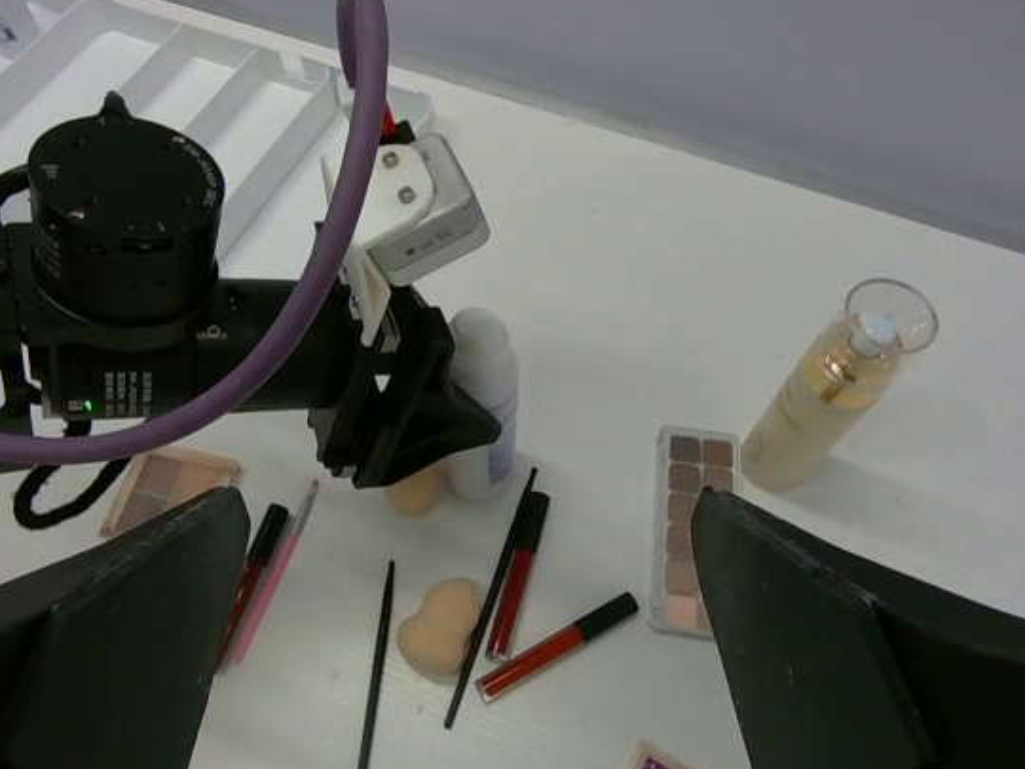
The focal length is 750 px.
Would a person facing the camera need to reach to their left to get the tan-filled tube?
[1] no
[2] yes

[2]

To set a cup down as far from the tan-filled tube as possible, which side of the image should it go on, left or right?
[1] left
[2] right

[1]

